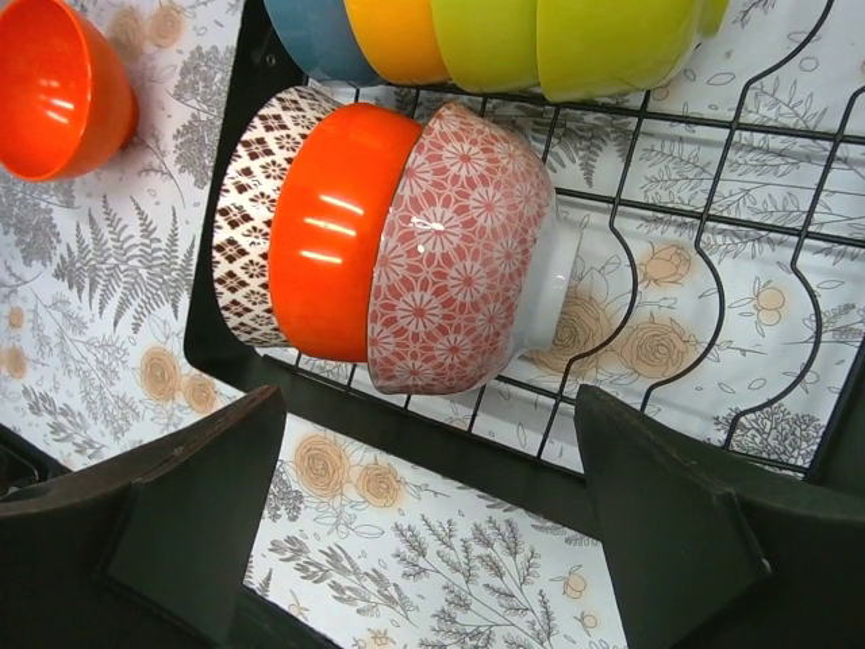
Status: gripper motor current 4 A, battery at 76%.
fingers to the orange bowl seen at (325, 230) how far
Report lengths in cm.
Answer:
around 7.2 cm
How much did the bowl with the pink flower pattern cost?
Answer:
Can't tell from the photo.
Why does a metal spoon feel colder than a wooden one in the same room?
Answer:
Metal conducts heat away from your hand faster than wood does.
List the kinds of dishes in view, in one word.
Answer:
Bowls
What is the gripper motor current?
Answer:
4 A.
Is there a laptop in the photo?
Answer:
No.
